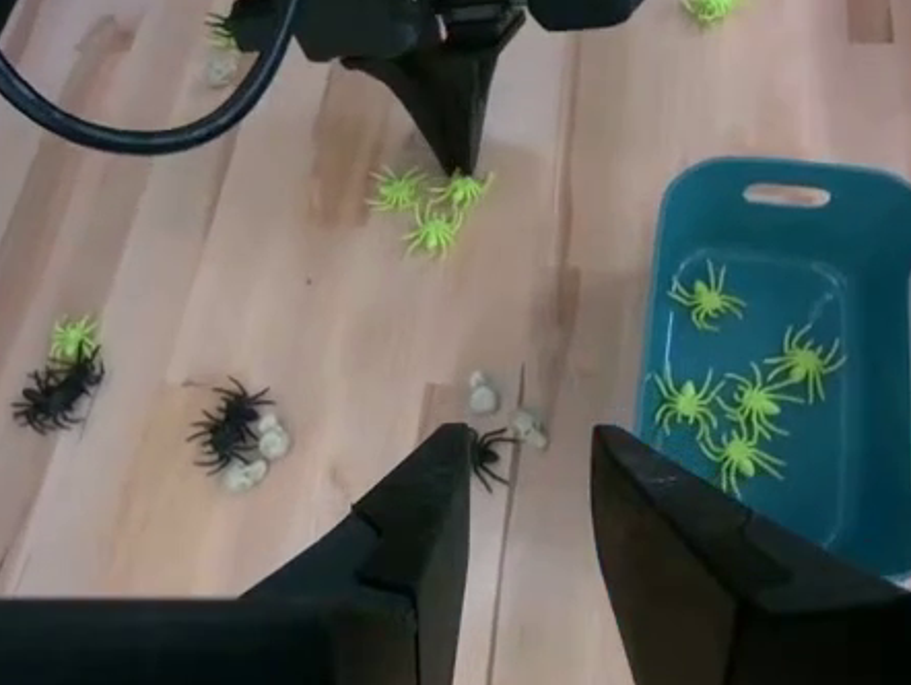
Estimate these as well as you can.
Operator: If I flick the black spider at (225,436) sideways toward whichever left-or-right border of the image is farthest, does it go left or right? Answer in JSON.
Robot: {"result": "right"}
Operator: Suppose an object were set at the exact midpoint of the dark spider at (64,382) and the black spider at (225,436). Would it show up left of the dark spider at (64,382) in the image? Answer in JSON.
Robot: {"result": "no"}
Operator: Suppose a robot must pull the dark spider at (64,382), not push it, so it lines up with the image centre. Which side of the dark spider at (64,382) should the gripper hold, left or right? Answer in JSON.
Robot: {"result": "right"}
